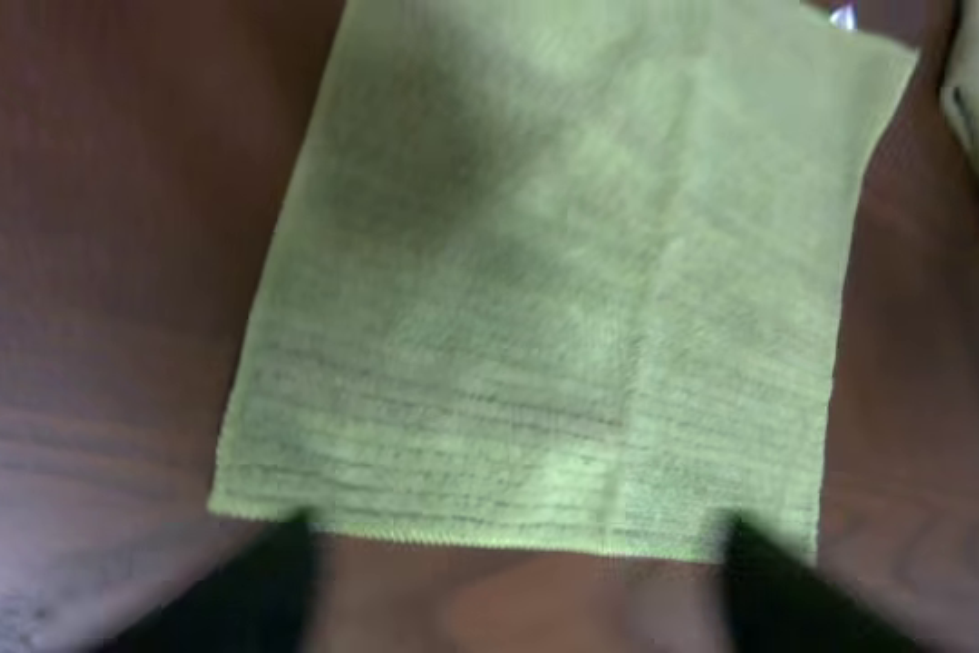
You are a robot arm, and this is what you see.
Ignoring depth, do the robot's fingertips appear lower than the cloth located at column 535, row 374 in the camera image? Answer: Yes.
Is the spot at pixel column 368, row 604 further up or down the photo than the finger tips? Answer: Down.
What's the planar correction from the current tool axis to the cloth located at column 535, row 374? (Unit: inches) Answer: 0.3 inches right / 1.9 inches down.
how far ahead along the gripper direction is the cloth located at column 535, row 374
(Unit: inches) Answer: 5.2 inches.
